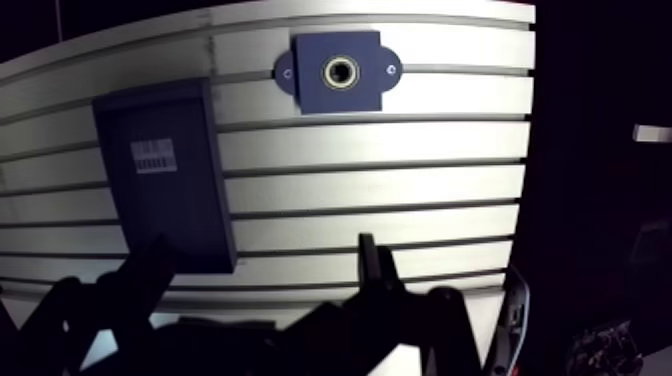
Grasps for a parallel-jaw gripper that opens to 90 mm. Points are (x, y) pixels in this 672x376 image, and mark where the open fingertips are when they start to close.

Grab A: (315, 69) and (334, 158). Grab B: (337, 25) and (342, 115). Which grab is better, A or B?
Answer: B

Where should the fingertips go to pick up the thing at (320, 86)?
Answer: [[337, 23], [341, 116]]

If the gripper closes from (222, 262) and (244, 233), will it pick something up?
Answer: No

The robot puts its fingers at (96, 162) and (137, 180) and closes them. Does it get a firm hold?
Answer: Yes

